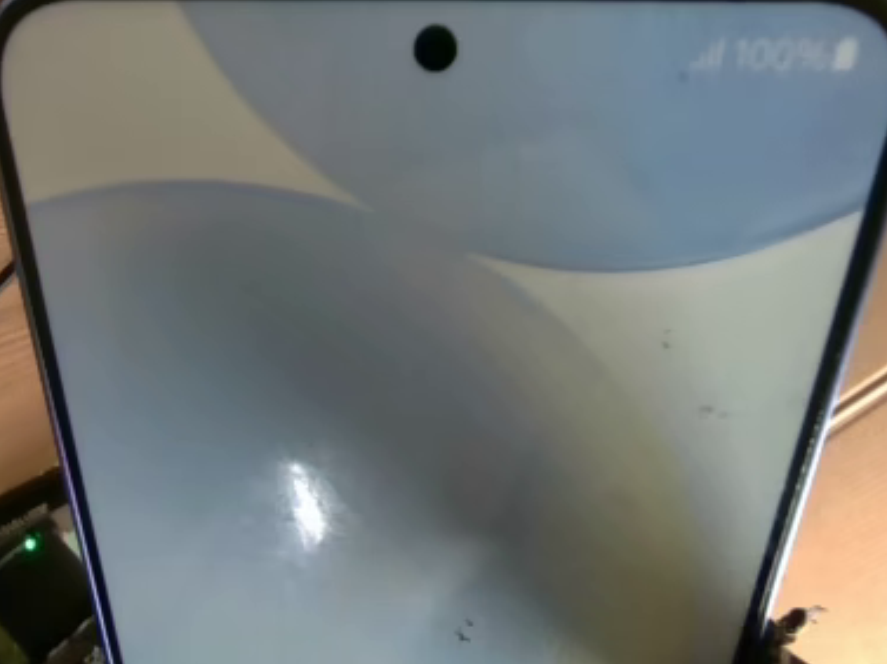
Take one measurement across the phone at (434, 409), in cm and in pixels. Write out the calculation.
Physical size ≈ 7.5 cm
Opposite edges: (55, 409), (829, 409)
Size in pixels = 829 − 55 = 774 px
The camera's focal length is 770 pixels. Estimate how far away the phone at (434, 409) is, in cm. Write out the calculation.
Depth = focal length × physical size ÷ size in pixels = 770 × 7.5 ÷ 774 = 7.5 cm
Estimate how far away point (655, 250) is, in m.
0.067
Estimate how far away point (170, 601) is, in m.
0.086
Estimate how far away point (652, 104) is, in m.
0.062
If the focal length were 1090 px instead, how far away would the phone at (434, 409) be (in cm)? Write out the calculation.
Depth = focal length × physical size ÷ size in pixels = 1090 × 7.5 ÷ 774 = 10.6 cm
